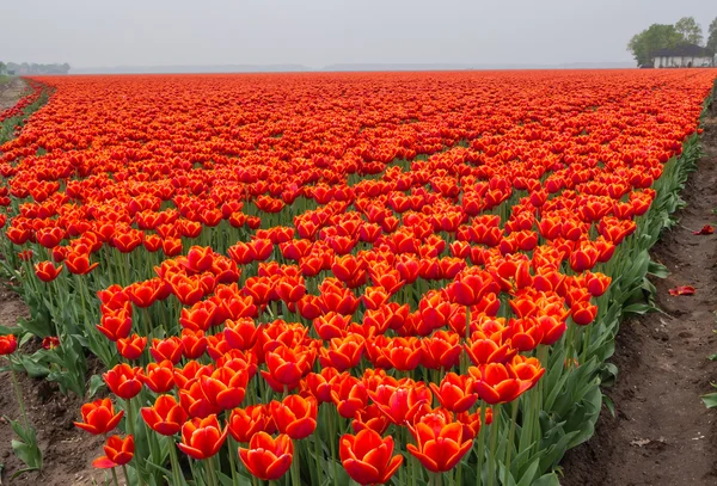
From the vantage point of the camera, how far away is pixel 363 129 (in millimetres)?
14398

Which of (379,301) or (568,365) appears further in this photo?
(568,365)

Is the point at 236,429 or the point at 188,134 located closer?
the point at 236,429

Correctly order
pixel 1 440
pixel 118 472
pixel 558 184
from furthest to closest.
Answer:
1. pixel 558 184
2. pixel 1 440
3. pixel 118 472

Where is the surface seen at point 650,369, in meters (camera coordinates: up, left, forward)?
(-1.09, -2.52, 5.30)

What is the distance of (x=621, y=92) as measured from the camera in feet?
75.0

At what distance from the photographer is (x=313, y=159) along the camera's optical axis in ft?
27.9

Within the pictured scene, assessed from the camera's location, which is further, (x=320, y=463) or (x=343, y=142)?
(x=343, y=142)

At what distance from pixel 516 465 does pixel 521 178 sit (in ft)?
13.0

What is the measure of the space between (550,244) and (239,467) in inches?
104

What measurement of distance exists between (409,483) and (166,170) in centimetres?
627

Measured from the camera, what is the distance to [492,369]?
221cm

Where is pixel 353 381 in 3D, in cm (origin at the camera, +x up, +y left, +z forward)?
(-53, 2, 237)

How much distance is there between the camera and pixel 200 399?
2.25 meters

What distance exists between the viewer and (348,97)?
950 inches

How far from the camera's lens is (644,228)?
22.7 feet

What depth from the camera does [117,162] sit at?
9.01 meters

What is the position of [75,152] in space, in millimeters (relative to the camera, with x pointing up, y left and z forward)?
(1408, 4381, 9523)

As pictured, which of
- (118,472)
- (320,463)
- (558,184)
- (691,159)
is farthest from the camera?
(691,159)

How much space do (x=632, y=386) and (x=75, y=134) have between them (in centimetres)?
1054

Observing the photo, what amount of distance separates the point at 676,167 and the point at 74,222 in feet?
31.9

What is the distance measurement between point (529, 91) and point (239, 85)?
20204 millimetres

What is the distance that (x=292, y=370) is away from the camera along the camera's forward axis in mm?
2412
